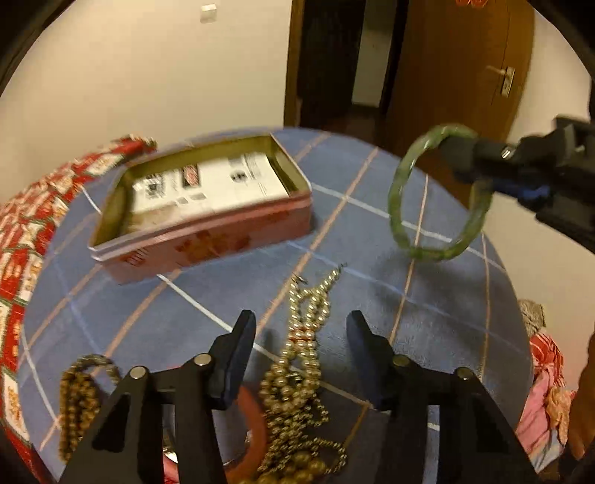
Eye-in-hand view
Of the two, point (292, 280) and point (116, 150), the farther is point (116, 150).
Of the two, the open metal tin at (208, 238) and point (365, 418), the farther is the open metal tin at (208, 238).
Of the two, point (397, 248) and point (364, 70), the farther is point (364, 70).
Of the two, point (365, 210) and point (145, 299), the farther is point (365, 210).
